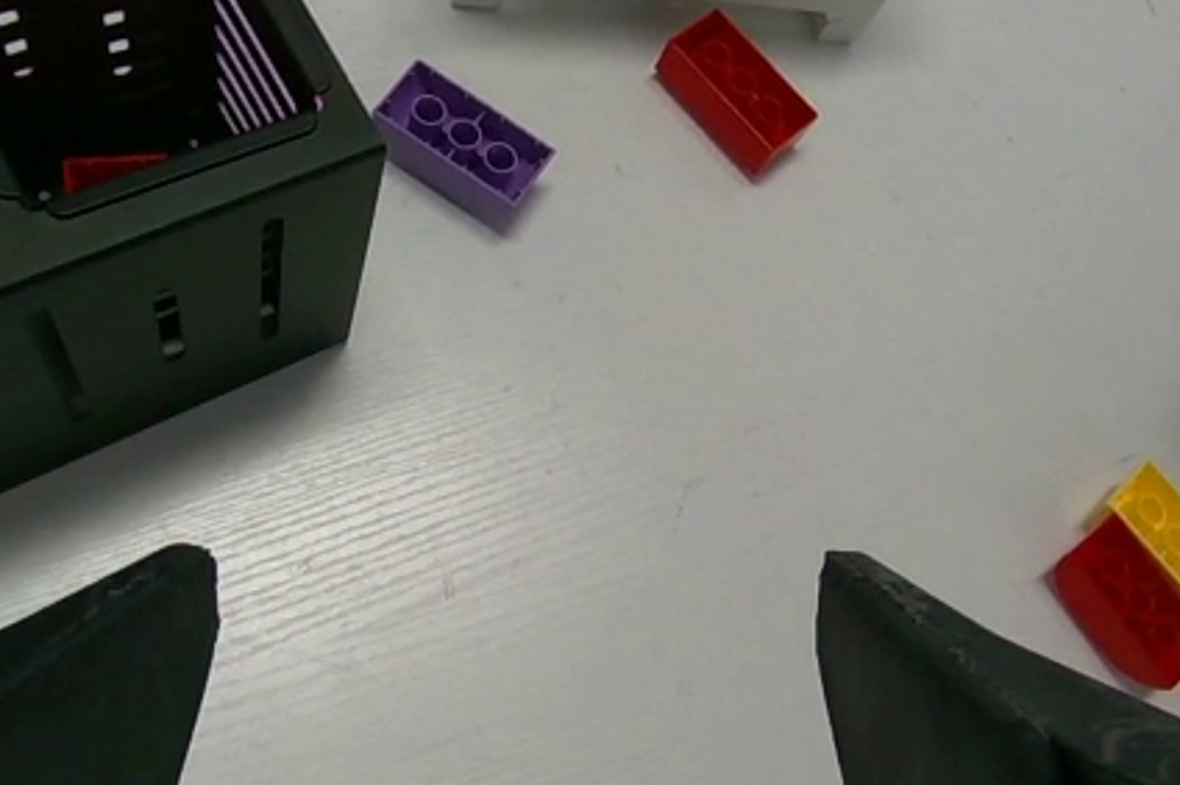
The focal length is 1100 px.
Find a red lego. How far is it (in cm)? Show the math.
Position in the image: (716, 70)
Endpoints: (698, 124), (767, 59)
Size in the image = √((767 − 698)² + (124 − 59)²) = 95 px
Actual size ≈ 4.0 cm
Distance = focal length × actual size ÷ size in the image = 1100 × 4.0 ÷ 95 = 46.3 cm
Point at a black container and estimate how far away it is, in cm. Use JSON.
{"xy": [59, 15], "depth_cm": 30.8}
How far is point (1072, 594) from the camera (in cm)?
42.8
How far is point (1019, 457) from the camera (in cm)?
45.7
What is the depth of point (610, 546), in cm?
40.1
